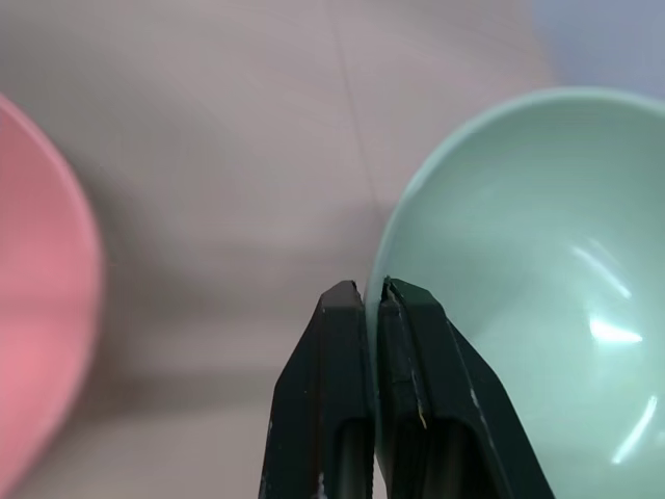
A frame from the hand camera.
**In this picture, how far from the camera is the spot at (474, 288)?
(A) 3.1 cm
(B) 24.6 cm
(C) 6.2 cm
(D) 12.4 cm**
D

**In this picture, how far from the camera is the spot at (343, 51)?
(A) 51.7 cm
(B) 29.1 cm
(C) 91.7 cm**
B

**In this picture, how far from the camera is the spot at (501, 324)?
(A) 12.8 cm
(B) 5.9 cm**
A

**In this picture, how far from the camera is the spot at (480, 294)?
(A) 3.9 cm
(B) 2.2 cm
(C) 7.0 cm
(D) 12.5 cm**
D

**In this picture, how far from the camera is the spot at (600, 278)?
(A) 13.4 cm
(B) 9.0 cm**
A

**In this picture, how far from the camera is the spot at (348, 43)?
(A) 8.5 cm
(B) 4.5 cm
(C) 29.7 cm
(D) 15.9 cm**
C

